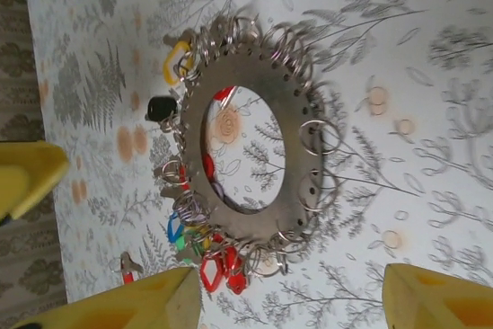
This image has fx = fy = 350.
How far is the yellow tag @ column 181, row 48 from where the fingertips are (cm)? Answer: 23.2 centimetres
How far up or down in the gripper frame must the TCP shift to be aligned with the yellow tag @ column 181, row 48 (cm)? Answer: 2.6 centimetres up
